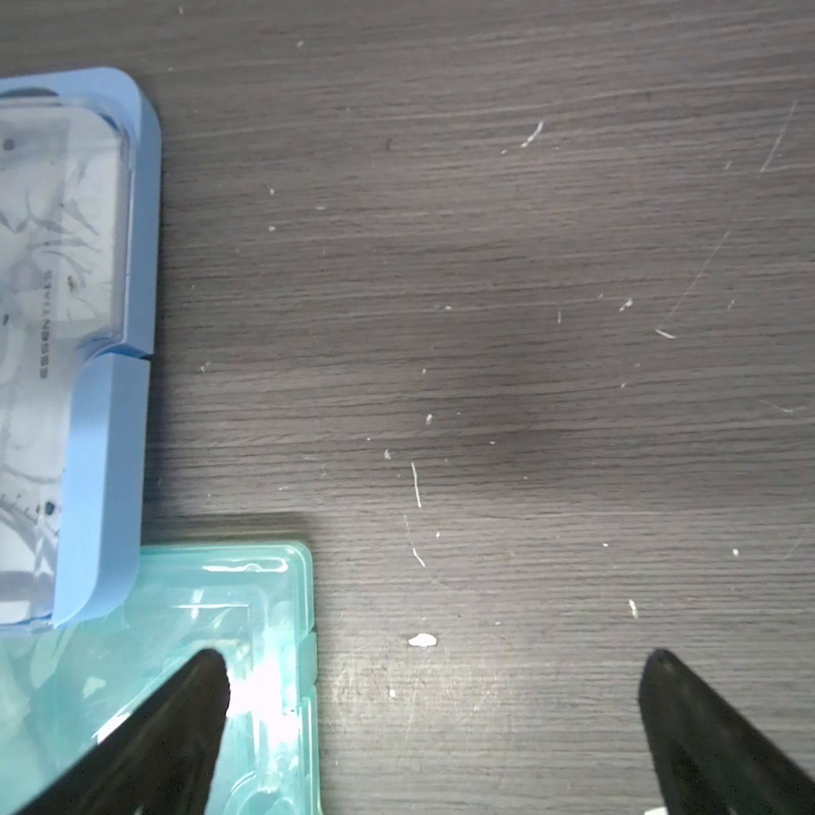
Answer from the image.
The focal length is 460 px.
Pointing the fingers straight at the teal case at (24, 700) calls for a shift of 179 mm left and 99 mm down.
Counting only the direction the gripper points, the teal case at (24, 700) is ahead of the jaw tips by 57 mm.
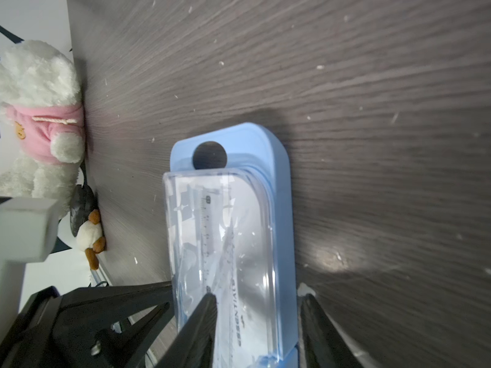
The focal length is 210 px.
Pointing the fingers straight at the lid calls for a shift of 26 mm left and 29 mm up.
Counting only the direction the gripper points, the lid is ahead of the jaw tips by 32 mm.
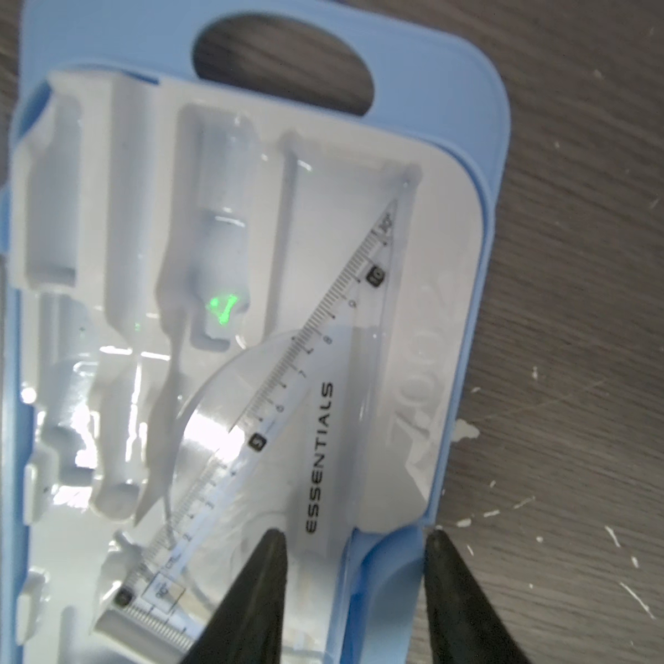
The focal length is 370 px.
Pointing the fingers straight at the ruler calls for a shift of 54 mm left and 7 mm down.
